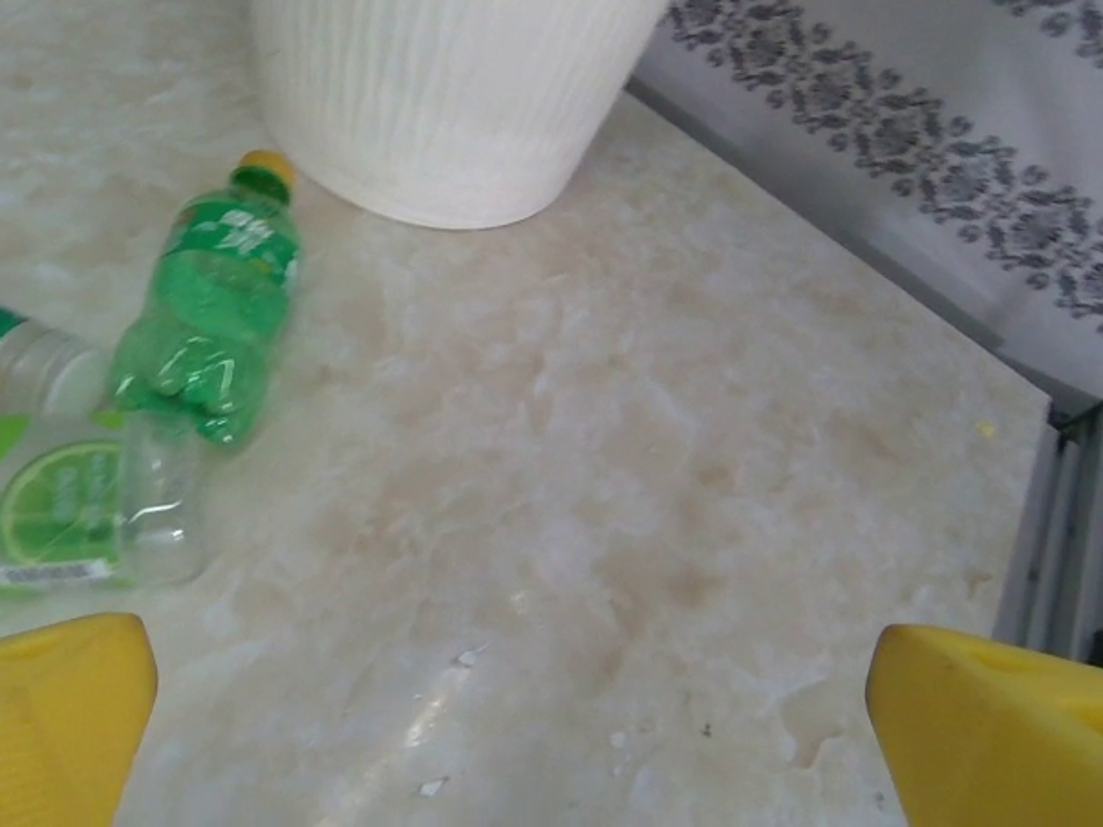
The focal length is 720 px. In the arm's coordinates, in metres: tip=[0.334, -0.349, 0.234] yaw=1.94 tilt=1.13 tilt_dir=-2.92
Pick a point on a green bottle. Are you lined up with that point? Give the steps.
Green bottle: pixel (207, 324)
Spot straight below the gripper: below the picture
Error right in the picture ≈ -0.083 m
Error up in the picture ≈ 0.171 m
Picture right, in the arm's axes = (cos(yaw), sin(yaw)) = (cos(1.94), sin(1.94)) = (-0.361, 0.933)
Picture up, in the arm's axes = (-sin(yaw), cos(yaw)) = (-0.933, -0.361)
Move = error right × picture right + error up × picture up = -0.083 × (-0.361, 0.933) + 0.171 × (-0.933, -0.361) = (-0.130, -0.139) m
New position = tip + move = (0.334, -0.349) + (-0.130, -0.139) = (0.204, -0.488) m
Length of the move = √((-0.130)² + (-0.139)²) = 0.190 m
Lined up (within 0.02 m)? 0.190 ≥ 0.02, so no
